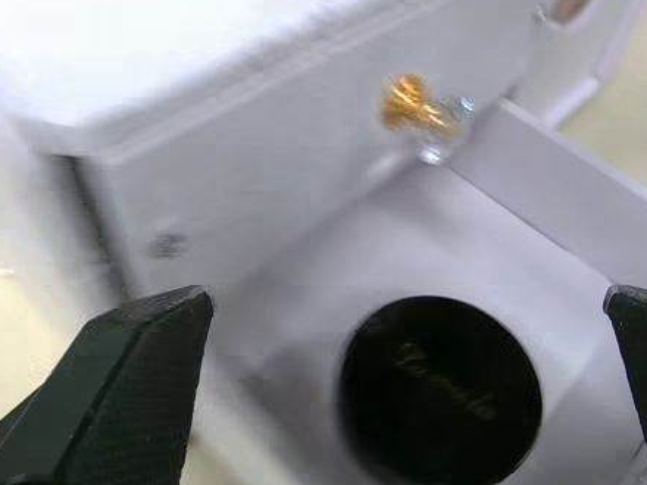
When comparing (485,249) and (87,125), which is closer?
(87,125)

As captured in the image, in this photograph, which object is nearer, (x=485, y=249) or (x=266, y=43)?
(x=266, y=43)

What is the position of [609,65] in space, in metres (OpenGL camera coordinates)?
(0.143, 0.089, -0.283)

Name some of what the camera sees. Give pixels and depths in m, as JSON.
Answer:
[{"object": "black compact", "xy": [441, 396], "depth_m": 0.140}]

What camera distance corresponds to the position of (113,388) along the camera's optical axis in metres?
0.065

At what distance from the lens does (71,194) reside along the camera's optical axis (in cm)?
9.4

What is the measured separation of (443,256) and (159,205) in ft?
0.446

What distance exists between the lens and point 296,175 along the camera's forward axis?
0.408 ft

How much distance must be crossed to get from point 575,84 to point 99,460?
11.15 inches

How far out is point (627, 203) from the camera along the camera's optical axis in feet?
0.602

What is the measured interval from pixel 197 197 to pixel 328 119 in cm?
3.3

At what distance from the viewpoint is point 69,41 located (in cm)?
10.6

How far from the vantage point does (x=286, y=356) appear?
0.179 metres

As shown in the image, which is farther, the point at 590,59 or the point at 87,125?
the point at 590,59

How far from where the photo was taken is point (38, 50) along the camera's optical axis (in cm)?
10.4

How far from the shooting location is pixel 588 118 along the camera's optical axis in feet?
1.008

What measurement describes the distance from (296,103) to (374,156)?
0.121ft

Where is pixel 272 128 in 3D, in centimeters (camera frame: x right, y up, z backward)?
(-1.0, 2.1, -11.0)
